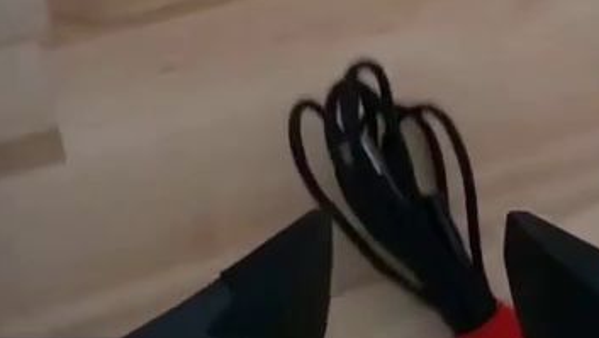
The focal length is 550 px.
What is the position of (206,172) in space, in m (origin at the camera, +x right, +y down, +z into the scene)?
(-0.027, 0.001, 0.171)

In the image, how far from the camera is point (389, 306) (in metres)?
0.164

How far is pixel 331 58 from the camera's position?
173mm

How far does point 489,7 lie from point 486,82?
1.00 inches

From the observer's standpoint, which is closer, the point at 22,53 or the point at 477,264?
the point at 477,264

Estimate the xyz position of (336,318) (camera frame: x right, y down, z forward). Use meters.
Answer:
(0.011, 0.044, 0.164)

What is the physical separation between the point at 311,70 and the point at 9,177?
94mm

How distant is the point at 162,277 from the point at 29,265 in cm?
3.8

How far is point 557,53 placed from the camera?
169mm

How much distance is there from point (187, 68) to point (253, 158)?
0.114ft

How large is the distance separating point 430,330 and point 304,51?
94 millimetres

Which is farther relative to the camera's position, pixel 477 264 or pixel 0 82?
pixel 0 82

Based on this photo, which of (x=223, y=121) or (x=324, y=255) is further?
(x=223, y=121)

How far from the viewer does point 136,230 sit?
0.170 meters

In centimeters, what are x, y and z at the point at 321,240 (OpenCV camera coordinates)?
(0.4, 1.2, 9.2)

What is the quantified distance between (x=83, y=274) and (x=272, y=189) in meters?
0.059

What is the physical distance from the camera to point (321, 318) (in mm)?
96

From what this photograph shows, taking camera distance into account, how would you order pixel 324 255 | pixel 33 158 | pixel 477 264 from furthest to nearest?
pixel 33 158
pixel 477 264
pixel 324 255

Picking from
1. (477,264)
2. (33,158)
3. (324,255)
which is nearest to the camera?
(324,255)

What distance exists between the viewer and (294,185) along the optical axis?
0.169 meters

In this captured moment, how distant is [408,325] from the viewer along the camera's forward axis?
0.163m

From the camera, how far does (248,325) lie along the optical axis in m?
0.064

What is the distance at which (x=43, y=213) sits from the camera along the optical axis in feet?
0.565
